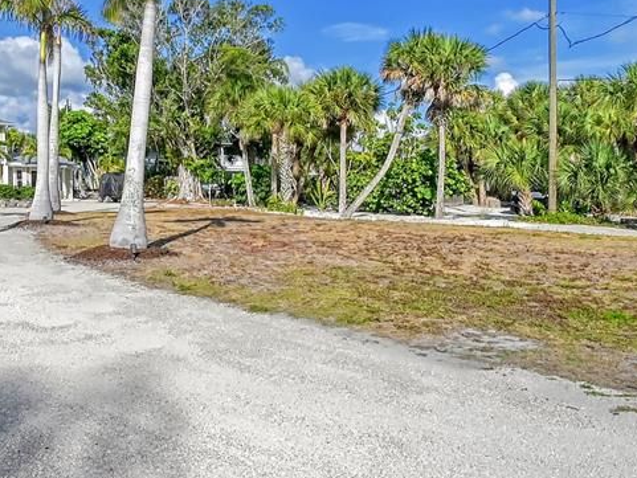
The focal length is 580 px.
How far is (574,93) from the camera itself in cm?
3317

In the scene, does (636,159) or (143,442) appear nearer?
(143,442)

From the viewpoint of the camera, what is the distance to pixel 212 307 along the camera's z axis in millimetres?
6934

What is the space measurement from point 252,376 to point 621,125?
2100cm

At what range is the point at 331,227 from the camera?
61.2 feet

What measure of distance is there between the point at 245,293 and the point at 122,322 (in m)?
2.21

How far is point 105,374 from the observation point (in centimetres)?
436

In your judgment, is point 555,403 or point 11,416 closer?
point 11,416

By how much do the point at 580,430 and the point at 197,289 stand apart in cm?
540

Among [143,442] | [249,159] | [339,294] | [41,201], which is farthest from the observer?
[249,159]

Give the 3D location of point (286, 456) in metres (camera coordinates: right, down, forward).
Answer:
(-0.19, 1.19, 3.23)

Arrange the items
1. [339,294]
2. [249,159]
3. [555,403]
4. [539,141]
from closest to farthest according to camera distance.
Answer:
1. [555,403]
2. [339,294]
3. [539,141]
4. [249,159]

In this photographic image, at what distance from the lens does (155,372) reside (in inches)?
176

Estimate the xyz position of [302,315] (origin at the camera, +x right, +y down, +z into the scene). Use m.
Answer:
(-0.22, 0.88, 6.74)

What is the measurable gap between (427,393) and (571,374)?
4.65 ft

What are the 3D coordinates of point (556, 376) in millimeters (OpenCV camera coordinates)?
(1862, 1086, 4927)

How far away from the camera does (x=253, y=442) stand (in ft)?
11.0

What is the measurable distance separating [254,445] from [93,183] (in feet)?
143

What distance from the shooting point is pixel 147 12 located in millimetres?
10553

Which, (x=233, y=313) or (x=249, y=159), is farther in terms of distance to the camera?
(x=249, y=159)

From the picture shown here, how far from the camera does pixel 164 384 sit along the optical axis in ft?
13.8

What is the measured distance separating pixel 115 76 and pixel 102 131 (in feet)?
15.8

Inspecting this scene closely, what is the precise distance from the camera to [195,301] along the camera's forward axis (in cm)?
727
